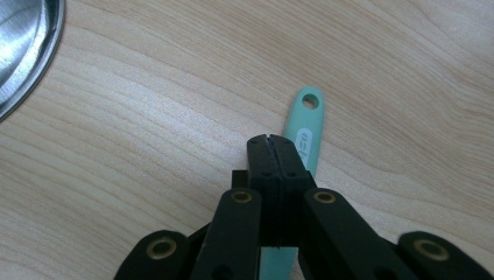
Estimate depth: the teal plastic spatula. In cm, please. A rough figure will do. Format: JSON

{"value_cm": 12}

